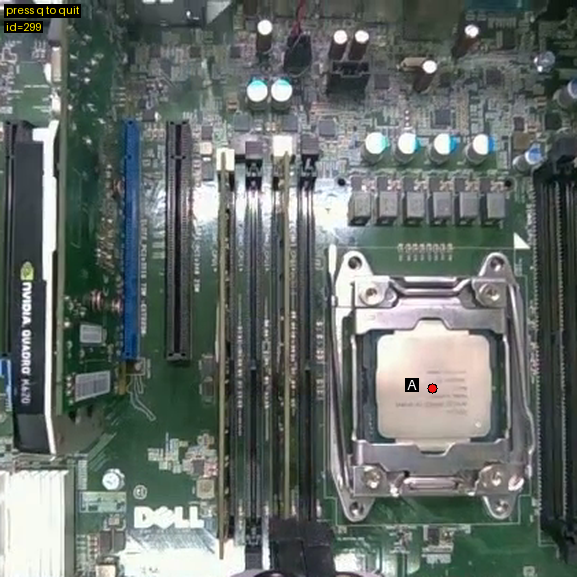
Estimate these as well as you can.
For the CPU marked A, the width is 1.7 inches.
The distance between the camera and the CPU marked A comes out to 8.0 inches.
